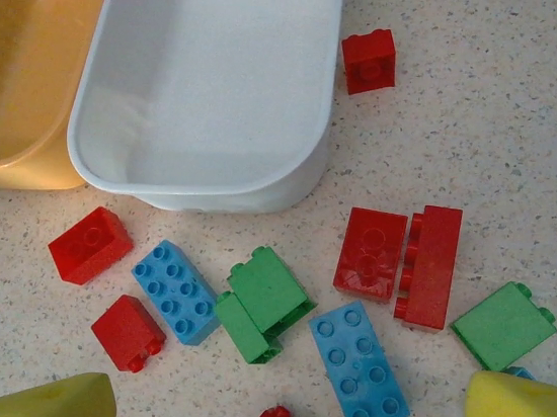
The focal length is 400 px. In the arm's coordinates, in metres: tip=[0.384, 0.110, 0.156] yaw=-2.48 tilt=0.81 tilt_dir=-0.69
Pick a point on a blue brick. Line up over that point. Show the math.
Blue brick: at (360, 366)
Spot straight below the gripper: (339, 384)
Error right in the image ≈ 0.011 m
Error up in the image ≈ 0.009 m
Image right, in the arm's axes = (cos(yaw), sin(yaw)) = (cos(-2.48), sin(-2.48)) = (-0.789, -0.614)
Image up, in the arm's axes = (-sin(yaw), cos(yaw)) = (0.614, -0.789)
Move = error right × image right + error up × image up = 0.011 × (-0.789, -0.614) + 0.009 × (0.614, -0.789) = (-0.003, -0.014) m
New position = tip + move = (0.384, 0.110) + (-0.003, -0.014) = (0.381, 0.096) m
Distance to move = √((-0.003)² + (-0.014)²) = 0.014 m
Lined up before moving (within 0.02 m)? 0.014 < 0.02, so yes
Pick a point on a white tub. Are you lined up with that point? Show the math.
White tub: at (201, 89)
Spot straight below the gripper: (339, 384)
Error right in the image ≈ -0.098 m
Error up in the image ≈ 0.218 m
Image right, in the arm's axes = (cos(yaw), sin(yaw)) = (cos(-2.48), sin(-2.48)) = (-0.789, -0.614)
Image up, in the arm's axes = (-sin(yaw), cos(yaw)) = (0.614, -0.789)
Move = error right × image right + error up × image up = -0.098 × (-0.789, -0.614) + 0.218 × (0.614, -0.789) = (0.211, -0.112) m
New position = tip + move = (0.384, 0.110) + (0.211, -0.112) = (0.595, -0.002) m
Distance to move = √(0.211² + (-0.112)²) = 0.239 m
Lined up (within 0.02 m)? 0.239 ≥ 0.02, so no
